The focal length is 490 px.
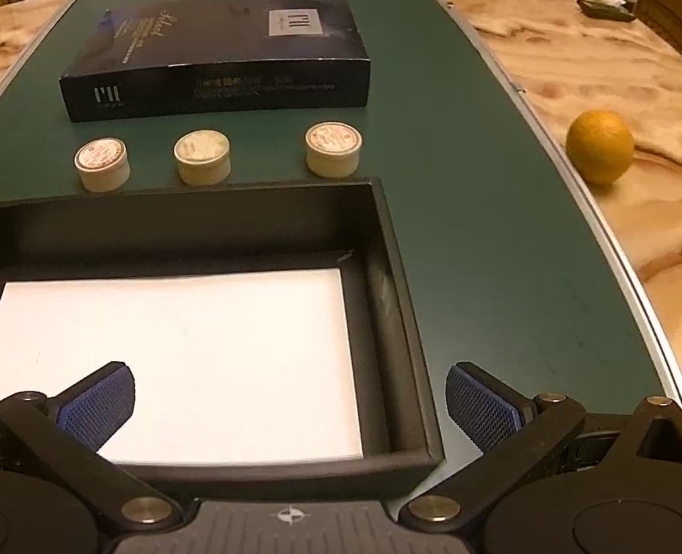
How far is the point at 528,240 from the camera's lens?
330 millimetres

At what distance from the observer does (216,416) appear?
0.24 m

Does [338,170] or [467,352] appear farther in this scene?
[338,170]

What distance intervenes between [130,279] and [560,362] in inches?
10.38

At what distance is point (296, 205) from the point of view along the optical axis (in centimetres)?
27.3

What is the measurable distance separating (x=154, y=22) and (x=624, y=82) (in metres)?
0.58

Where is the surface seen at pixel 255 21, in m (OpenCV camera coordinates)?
(-0.077, -0.242, 0.417)

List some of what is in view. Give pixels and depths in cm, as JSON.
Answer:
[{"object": "marble table", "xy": [626, 218], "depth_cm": 37.2}, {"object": "open black tray", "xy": [164, 214], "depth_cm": 26.4}, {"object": "dark flat box", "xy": [223, 59], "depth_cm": 36.6}]

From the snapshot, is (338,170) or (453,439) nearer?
(453,439)

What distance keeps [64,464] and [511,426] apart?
0.272ft

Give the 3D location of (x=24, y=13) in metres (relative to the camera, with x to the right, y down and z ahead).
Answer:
(-0.511, -0.431, 0.601)

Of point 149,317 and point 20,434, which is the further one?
point 149,317

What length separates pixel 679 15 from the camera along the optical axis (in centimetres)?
110.8

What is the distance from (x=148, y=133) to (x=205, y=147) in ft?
0.28

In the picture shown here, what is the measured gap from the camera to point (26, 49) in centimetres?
47.6

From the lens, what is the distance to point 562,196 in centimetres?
36.2

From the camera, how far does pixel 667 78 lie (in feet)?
1.93

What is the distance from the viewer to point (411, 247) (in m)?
0.32
